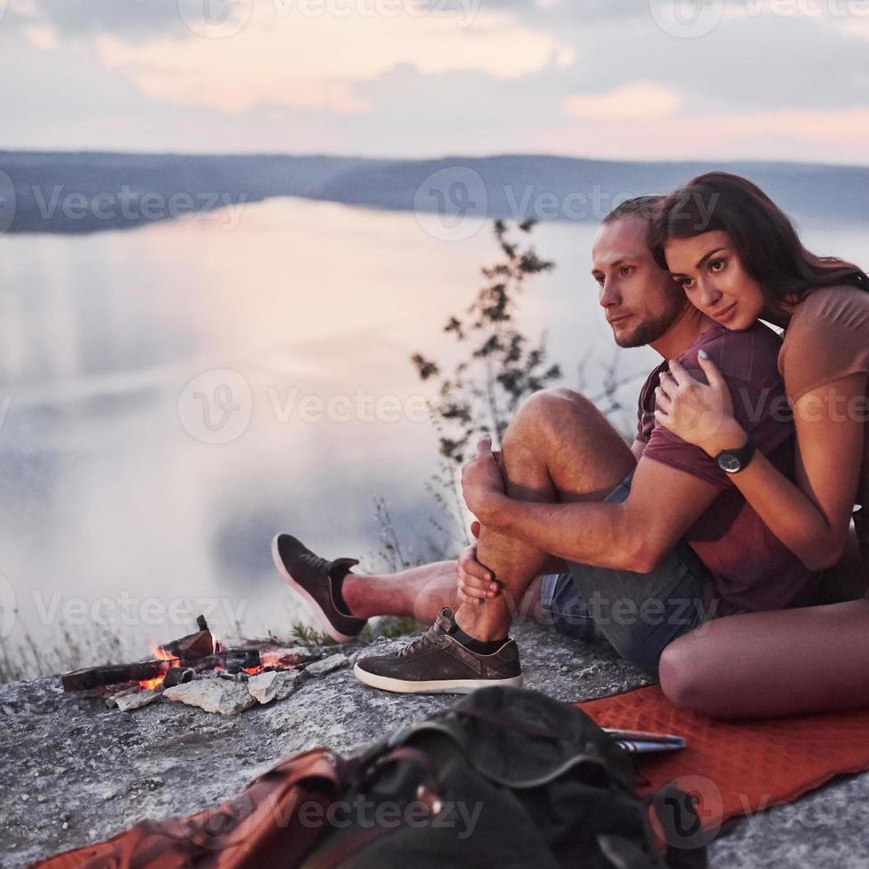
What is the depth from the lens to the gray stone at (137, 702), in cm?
393.4
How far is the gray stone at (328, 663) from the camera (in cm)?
415.2
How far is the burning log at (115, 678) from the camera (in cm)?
409.8
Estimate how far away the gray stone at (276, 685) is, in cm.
393.2
